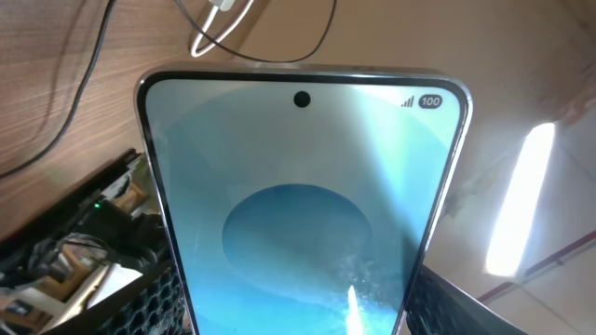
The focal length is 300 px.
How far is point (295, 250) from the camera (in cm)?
8.1
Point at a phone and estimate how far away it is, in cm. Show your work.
Pixel: (303, 153)
Endpoints: (159, 199), (442, 199)
Size in pixels = 442 - 159 = 283 px
Real size ≈ 7.0 cm
Depth = focal length · real size / size in pixels = 300 · 7.0 / 283 = 7.4 cm
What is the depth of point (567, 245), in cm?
193.4
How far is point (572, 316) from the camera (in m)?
2.025
